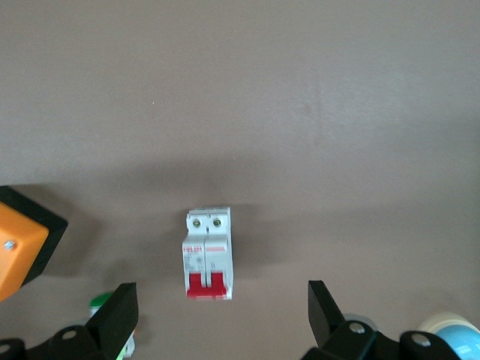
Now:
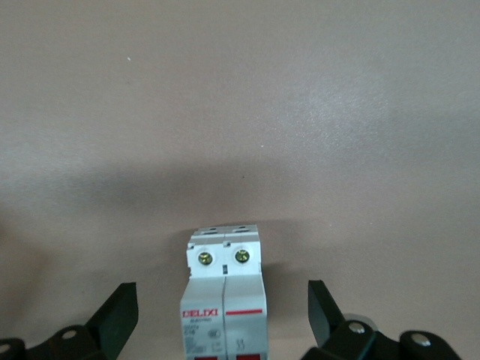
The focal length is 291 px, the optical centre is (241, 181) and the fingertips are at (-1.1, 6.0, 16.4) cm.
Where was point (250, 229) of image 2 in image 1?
[225, 209]
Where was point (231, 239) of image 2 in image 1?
[211, 213]
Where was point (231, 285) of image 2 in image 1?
[210, 237]
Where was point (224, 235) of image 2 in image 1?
[208, 211]
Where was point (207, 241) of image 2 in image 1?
[198, 214]
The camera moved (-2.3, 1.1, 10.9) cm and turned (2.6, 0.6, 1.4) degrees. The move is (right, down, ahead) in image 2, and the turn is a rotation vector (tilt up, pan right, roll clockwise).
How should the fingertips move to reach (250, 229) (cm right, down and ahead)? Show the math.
In image 1: (225, 209)
Lens distortion: small
Without the rotation = (225, 209) rotated by (-2.6, -0.6, -1.4) degrees = (223, 223)
Parallax in x = 223 - 250 = -27 px
Pixels from centre = 223 - 241 = -18 px
Depth = (focal length × move right - pixels from centre × move ahead) / parallax = (291 × (-2.3) - (-18) × 10.9) / (-27) = (-669.3 - (-196.2)) / (-27) = -473.1 / (-27) = 17.5 cm
Right of the camera = (x - centre x) × depth / focal length = (250 - 241) × 17.5 / 291 = 0.5 cm
Down from the camera = (y - centre y) × depth / focal length = (229 - 181) × 17.5 / 291 = 2.9 cm
From the fingertips = (right, down, depth) - fingertips = (0.5, 2.9, 17.5) - (-1.1, 6.0, 16.4) = (1.6, -3.1, 1.1) cm
Is that point where the fingertips would close? no
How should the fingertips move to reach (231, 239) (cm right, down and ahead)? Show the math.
In image 1: (211, 213)
Lens distortion: small
Without the rotation = (211, 213) rotated by (-2.6, -0.6, -1.4) degrees = (209, 227)
Parallax in x = 209 - 231 = -22 px
Pixels from centre = 209 - 241 = -32 px
Depth = (focal length × move right - pixels from centre × move ahead) / parallax = (291 × (-2.3) - (-32) × 10.9) / (-22) = (-669.3 - (-348.8)) / (-22) = -320.5 / (-22) = 14.6 cm
Right of the camera = (x - centre x) × depth / focal length = (231 - 241) × 14.6 / 291 = -0.5 cm
Down from the camera = (y - centre y) × depth / focal length = (239 - 181) × 14.6 / 291 = 2.9 cm
From the fingertips = (right, down, depth) - fingertips = (-0.5, 2.9, 14.6) - (-1.1, 6.0, 16.4) = (0.6, -3.1, -1.8) cm
Is that point where the fingertips would close? no
